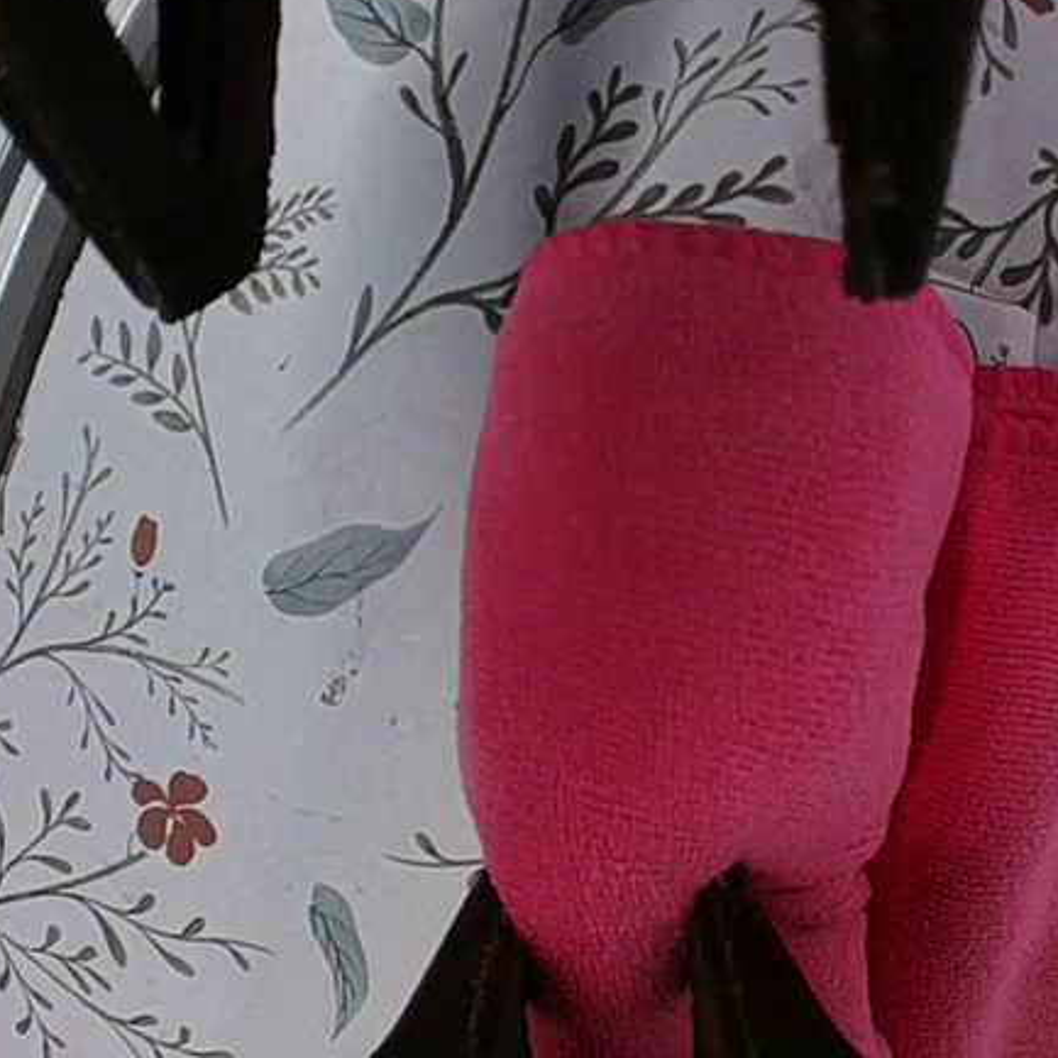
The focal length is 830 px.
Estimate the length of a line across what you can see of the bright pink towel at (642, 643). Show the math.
Physical size ≈ 4.8 cm
Opposite edges: (464, 620), (915, 680)
Size in pixels = √((915 - 464)² + (680 - 620)²) = 455 px
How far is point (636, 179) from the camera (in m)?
0.128
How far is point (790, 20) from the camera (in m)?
0.129
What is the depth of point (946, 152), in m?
0.042
